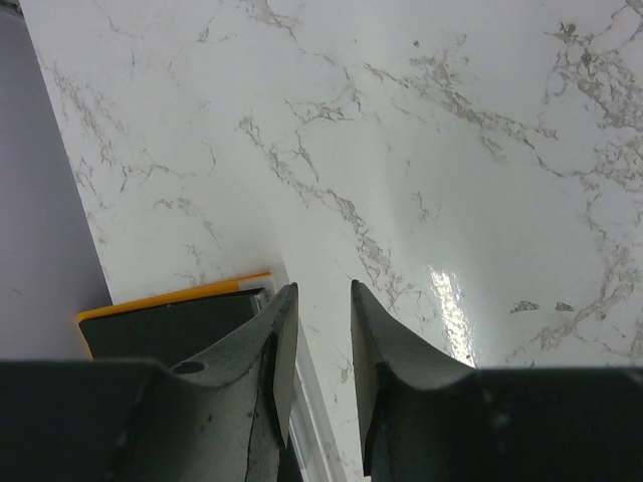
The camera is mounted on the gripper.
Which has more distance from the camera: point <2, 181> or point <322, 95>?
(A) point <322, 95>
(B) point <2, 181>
B
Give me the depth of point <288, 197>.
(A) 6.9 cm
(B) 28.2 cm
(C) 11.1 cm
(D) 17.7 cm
B
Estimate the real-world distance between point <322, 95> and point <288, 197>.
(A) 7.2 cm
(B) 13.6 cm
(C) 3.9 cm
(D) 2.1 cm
A
